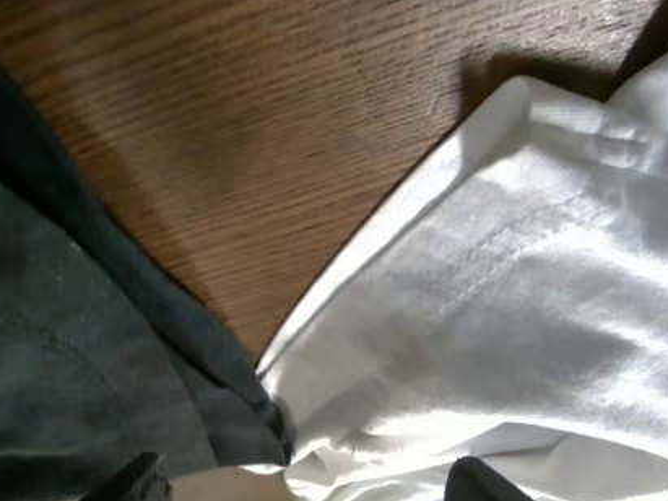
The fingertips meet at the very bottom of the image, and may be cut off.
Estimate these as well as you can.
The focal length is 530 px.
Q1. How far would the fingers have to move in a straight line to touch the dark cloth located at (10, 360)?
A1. 89 mm.

